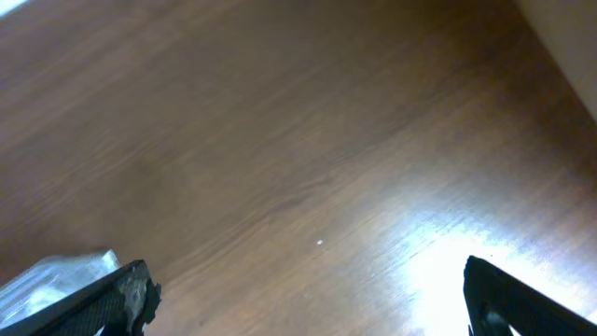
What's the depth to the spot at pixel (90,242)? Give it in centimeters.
Depth: 38.7 cm.
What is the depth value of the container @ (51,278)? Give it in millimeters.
294 mm from the camera.
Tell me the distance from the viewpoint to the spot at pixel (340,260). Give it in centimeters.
I'd say 40.9 cm.
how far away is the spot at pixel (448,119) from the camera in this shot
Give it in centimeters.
I'd estimate 42.8 cm.
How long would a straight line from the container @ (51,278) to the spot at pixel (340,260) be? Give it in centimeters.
My estimate is 32.1 cm.
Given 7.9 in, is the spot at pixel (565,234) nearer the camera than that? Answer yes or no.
no
